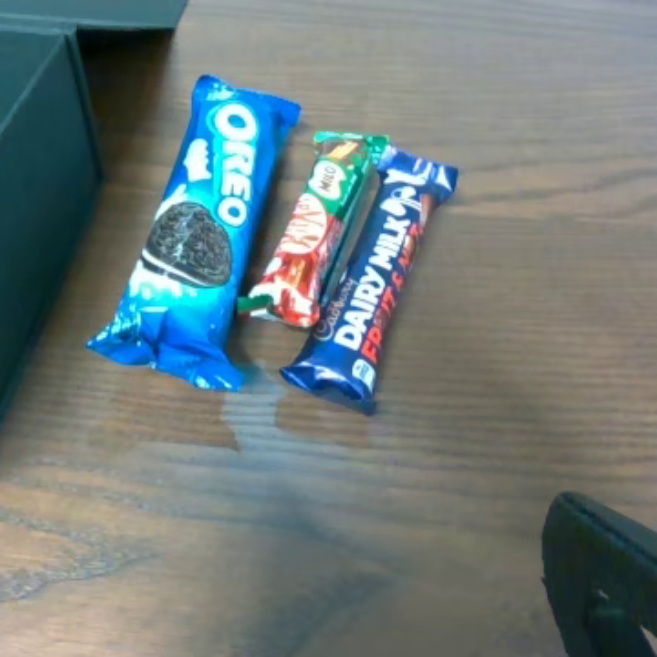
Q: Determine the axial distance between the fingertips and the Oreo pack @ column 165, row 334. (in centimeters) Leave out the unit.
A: 12.0
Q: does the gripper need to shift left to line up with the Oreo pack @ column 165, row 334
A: yes
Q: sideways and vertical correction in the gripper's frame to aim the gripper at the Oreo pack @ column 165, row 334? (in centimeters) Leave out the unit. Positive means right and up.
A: [-3.0, -2.0]
